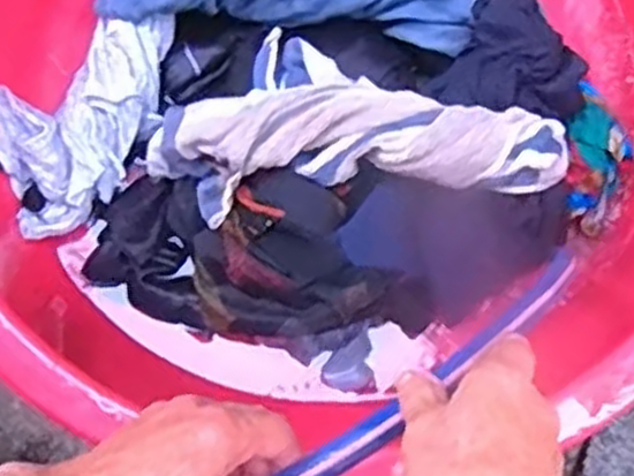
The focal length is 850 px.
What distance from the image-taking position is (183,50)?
75.8cm

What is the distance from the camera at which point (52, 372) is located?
57.2 cm

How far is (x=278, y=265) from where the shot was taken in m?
0.639

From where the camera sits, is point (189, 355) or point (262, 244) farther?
point (189, 355)

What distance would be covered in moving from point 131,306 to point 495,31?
37.5 cm

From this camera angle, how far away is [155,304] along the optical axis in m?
0.721

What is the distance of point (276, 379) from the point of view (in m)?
0.708

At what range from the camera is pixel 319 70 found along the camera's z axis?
0.669 metres

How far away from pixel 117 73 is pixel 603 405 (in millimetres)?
470

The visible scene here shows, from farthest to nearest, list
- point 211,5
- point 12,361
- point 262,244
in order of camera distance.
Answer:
point 211,5, point 262,244, point 12,361

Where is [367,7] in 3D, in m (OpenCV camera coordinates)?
(0.043, -0.198, 0.717)

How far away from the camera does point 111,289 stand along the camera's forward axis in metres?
0.725

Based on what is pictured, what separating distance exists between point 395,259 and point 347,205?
56 millimetres

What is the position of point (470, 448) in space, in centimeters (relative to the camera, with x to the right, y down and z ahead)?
(6.6, 8.9, 37.6)

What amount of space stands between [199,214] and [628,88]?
0.405 meters

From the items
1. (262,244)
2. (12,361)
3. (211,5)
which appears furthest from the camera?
(211,5)

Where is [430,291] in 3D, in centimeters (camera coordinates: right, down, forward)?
(9.0, 4.1, 68.3)

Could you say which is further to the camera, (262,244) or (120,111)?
(120,111)

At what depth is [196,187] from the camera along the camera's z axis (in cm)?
69.9

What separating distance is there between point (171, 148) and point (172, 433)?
32.6 cm

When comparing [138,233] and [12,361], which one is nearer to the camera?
[12,361]

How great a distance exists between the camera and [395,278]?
656 mm

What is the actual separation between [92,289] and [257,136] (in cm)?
20.4
